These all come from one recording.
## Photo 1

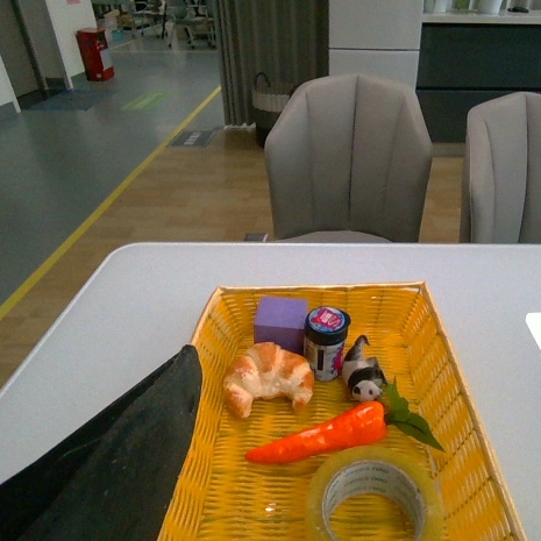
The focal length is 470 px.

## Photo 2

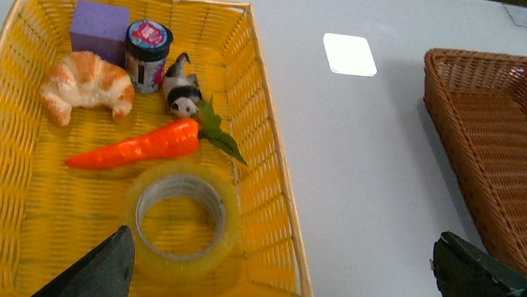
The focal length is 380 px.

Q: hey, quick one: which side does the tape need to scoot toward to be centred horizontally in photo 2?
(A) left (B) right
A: B
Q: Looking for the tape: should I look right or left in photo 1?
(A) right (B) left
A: A
